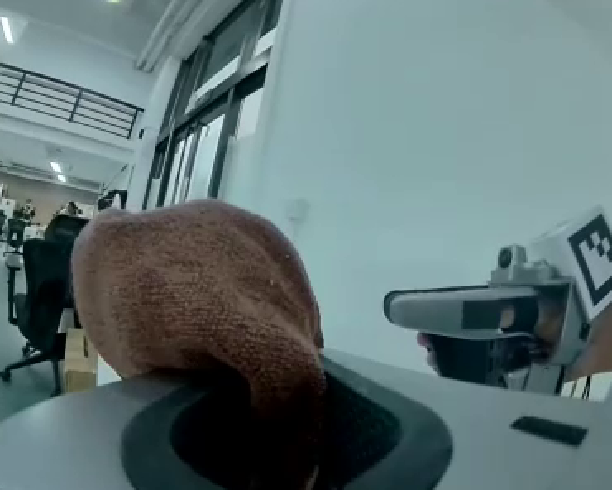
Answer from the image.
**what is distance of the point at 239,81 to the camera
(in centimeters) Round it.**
206 centimeters or so.

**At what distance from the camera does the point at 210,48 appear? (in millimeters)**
That's 3319 millimeters.

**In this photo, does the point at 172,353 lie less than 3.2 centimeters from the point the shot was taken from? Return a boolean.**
False

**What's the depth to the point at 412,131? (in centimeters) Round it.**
74 centimeters.

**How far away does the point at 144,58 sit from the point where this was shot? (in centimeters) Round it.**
It's 356 centimeters away.

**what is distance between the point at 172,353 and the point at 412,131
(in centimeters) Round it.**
I get 87 centimeters.

